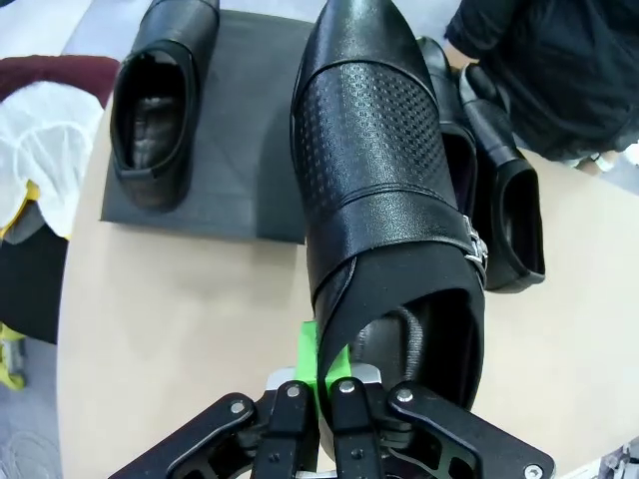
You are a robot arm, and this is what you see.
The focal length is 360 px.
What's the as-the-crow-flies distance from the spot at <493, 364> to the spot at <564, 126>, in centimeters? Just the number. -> 39.6
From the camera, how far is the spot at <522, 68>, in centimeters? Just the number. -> 46.6
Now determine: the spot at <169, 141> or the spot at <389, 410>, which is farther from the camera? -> spot at <169, 141>
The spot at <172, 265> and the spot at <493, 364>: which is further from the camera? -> spot at <493, 364>
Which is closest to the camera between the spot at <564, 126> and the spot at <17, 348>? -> spot at <564, 126>
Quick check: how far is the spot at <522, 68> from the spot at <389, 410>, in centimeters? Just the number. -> 57.9
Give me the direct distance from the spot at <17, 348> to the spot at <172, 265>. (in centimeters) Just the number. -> 116.0
